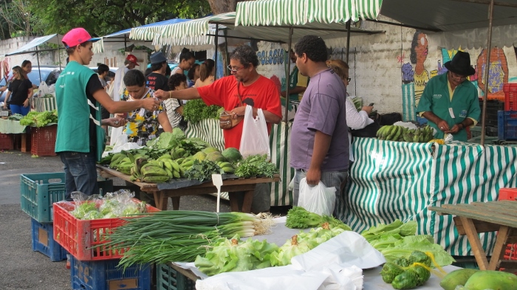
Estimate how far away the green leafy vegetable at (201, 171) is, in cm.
607.8
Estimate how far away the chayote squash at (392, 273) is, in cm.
331.2
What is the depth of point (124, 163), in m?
6.908
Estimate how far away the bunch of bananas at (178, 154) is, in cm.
711.3
